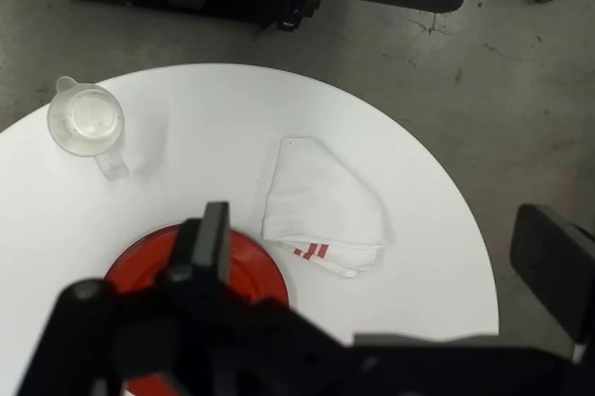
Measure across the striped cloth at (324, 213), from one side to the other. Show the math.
Real span ≈ 14.7 cm
Edge pixels: (304, 258), (347, 166)
Span in pixels = √((347 − 304)² + (258 − 166)²) = 102 px
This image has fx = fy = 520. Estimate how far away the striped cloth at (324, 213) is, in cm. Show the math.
Depth = focal length × real span / span in pixels = 520 × 14.7 / 102 = 74.9 cm
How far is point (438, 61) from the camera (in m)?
1.621
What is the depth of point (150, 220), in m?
0.701
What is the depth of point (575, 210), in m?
1.783
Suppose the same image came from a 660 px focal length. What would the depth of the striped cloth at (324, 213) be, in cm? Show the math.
Depth = focal length × real span / span in pixels = 660 × 14.7 / 102 = 95.1 cm
